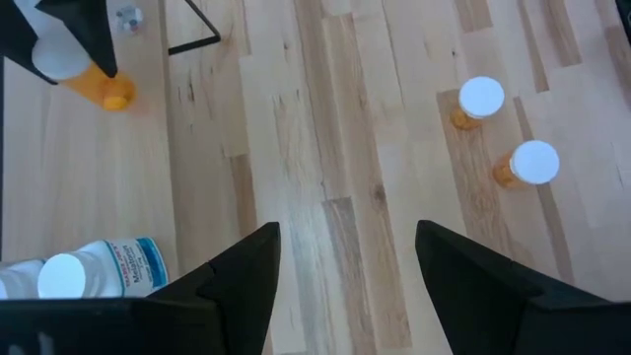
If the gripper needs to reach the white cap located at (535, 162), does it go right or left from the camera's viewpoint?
right
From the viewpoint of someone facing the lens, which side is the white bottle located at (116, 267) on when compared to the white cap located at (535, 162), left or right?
right
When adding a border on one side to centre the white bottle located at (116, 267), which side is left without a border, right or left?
right
